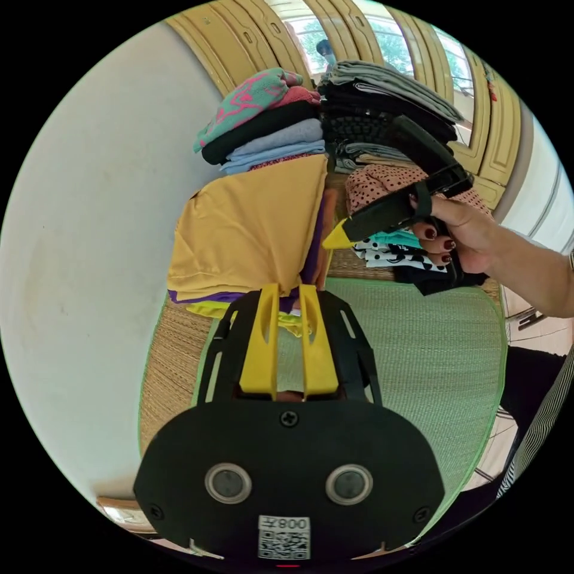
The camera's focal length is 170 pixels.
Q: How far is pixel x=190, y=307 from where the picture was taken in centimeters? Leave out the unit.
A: 38.0
